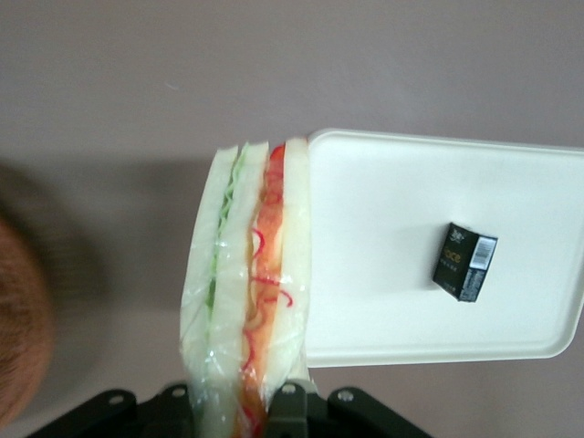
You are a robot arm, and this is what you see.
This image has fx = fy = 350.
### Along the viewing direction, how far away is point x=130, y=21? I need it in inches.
12.3 inches

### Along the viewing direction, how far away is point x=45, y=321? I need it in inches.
12.2 inches

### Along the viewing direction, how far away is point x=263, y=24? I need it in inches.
13.0 inches

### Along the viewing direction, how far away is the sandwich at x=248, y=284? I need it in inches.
5.3 inches

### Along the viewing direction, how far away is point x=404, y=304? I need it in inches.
16.6 inches

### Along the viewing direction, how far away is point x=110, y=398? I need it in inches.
4.2 inches

